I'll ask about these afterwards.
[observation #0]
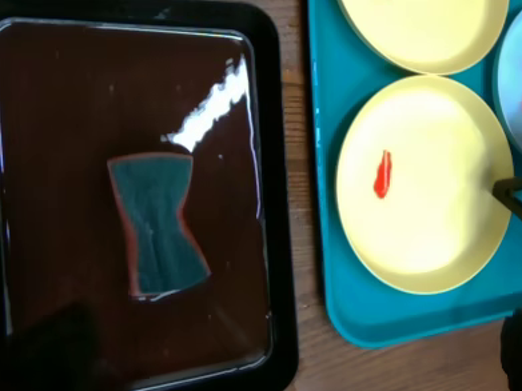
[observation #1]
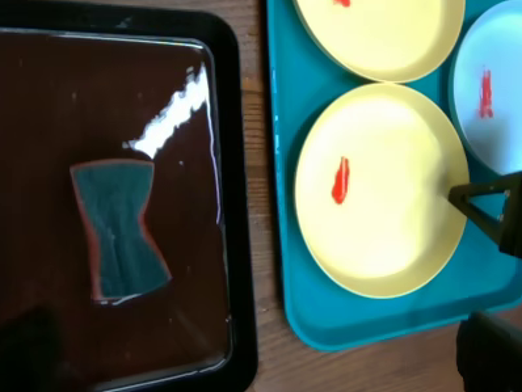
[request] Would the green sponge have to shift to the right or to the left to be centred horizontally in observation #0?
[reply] right
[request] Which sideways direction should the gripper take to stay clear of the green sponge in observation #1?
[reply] right
